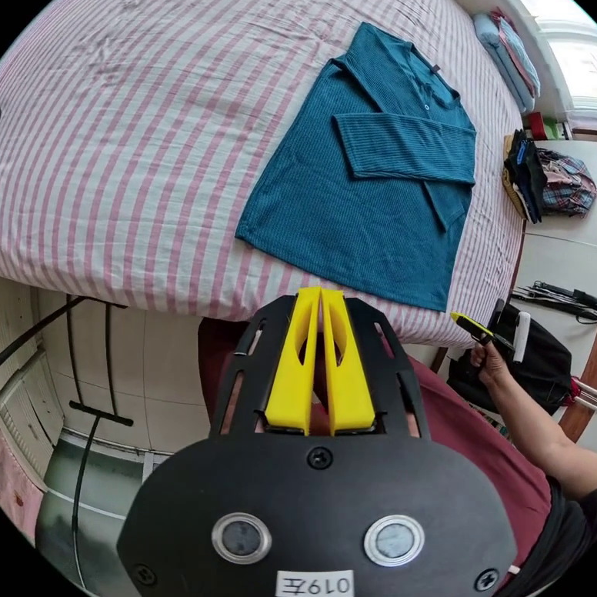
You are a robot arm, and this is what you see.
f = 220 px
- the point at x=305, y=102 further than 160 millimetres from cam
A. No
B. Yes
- B
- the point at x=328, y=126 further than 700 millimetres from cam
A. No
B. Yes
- A
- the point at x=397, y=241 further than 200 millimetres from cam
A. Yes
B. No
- A
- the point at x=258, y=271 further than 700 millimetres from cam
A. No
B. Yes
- A
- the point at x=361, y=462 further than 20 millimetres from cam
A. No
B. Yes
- B
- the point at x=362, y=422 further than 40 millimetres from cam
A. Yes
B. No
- A
